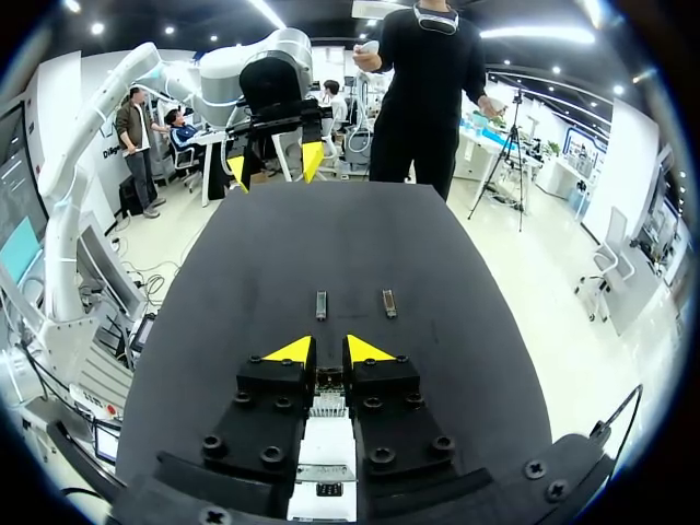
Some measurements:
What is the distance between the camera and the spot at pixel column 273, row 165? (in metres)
2.50m
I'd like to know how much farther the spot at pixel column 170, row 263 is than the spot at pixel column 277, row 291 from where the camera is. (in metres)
1.13m
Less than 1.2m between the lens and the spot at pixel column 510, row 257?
no
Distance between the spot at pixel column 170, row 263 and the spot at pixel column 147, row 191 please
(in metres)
1.55m
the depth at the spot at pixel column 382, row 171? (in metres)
0.97m
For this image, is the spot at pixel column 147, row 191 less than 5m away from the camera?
yes
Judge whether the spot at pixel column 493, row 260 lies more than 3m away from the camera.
no
